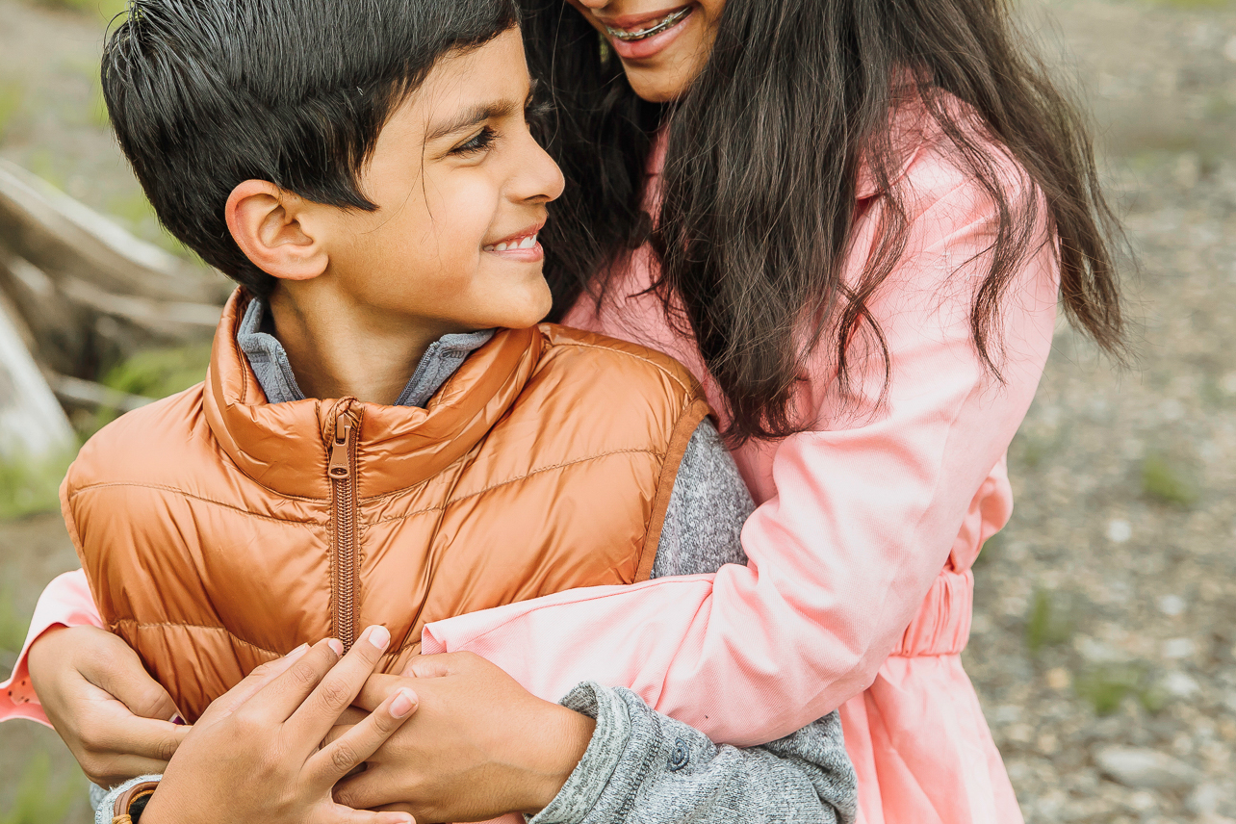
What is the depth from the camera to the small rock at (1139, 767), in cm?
293.4
